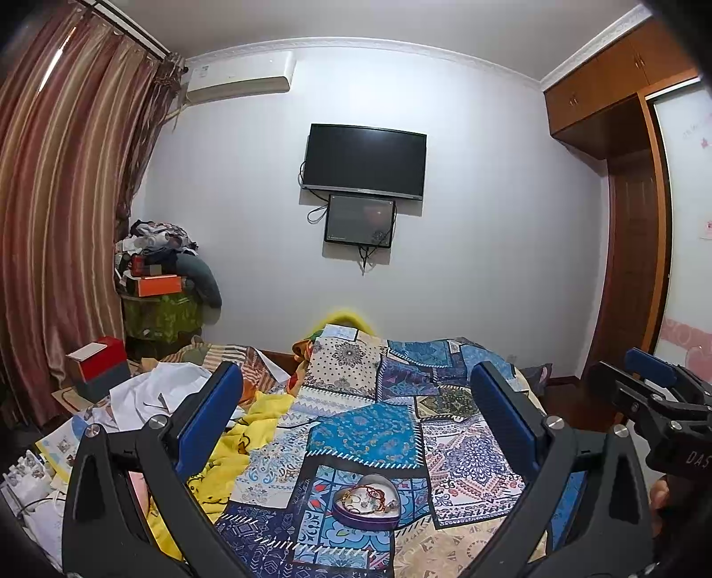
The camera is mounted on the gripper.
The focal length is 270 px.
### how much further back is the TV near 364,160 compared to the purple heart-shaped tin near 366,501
1.2 m.

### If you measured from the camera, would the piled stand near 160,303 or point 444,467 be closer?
Point 444,467, I think.

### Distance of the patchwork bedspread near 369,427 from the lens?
Its depth is about 0.5 m.

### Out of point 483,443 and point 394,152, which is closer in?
Point 483,443 is nearer.

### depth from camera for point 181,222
The depth is 1.6 m.

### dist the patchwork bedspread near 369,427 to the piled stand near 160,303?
Estimated: 1.4 m.

